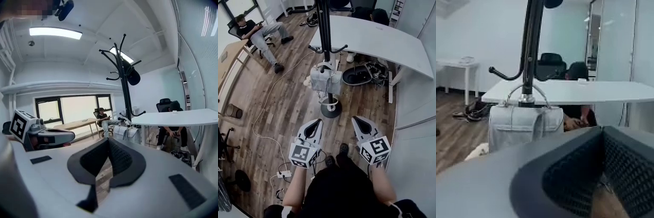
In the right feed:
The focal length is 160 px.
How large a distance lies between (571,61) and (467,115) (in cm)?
225.5

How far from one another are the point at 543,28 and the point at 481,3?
1.548 metres

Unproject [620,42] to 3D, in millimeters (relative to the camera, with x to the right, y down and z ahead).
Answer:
(958, -829, 1788)

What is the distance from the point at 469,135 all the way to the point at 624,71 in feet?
7.055

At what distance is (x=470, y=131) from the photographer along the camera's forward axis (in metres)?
2.331

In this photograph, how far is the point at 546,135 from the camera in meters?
0.444

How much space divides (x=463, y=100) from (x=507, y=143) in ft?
10.813

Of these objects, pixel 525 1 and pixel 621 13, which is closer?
pixel 621 13

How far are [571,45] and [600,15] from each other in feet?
3.391

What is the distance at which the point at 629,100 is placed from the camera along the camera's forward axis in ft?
2.725

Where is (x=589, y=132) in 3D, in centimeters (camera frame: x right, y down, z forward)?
(2.8, 1.6, 10.6)

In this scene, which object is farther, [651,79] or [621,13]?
[621,13]

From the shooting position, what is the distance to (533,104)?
519 mm

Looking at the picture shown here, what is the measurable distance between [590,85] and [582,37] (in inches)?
101.03

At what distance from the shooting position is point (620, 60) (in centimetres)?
183.2

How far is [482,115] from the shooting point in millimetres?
2823

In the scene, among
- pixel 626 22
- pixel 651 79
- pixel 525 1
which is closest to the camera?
pixel 651 79

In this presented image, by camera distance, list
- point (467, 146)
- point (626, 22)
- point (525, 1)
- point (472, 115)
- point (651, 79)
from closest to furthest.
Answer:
point (651, 79), point (626, 22), point (467, 146), point (472, 115), point (525, 1)

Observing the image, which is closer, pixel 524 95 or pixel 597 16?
pixel 524 95

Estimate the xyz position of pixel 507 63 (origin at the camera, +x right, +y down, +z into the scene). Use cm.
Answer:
(-83.1, -93.2, 347.5)

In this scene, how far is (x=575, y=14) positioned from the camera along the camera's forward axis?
3.188 m

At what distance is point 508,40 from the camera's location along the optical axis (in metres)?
3.359

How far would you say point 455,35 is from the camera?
3.350 m
